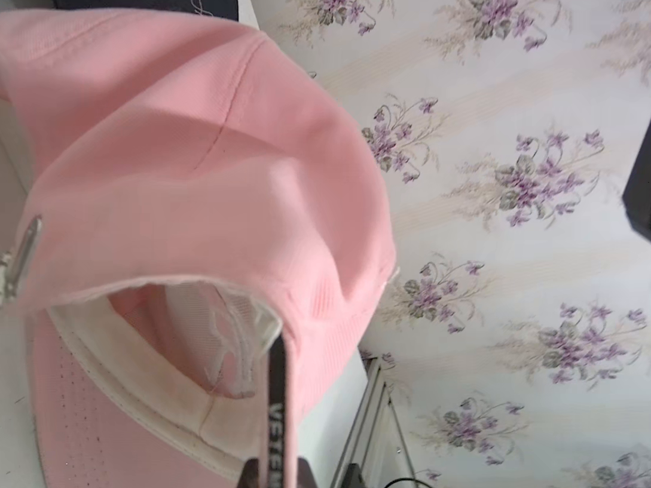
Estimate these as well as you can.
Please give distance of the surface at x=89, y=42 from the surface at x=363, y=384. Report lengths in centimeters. About 55.4 centimetres apart.
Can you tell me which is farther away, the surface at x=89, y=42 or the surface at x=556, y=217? The surface at x=556, y=217, it's more distant.
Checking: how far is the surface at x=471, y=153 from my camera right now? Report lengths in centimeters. 60.1 centimetres, roughly.
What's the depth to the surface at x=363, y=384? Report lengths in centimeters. Maybe 60.6 centimetres.
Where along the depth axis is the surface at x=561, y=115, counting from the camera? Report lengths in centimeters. Roughly 56.6 centimetres from the viewpoint.
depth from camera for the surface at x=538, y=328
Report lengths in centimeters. That's 63.1 centimetres.
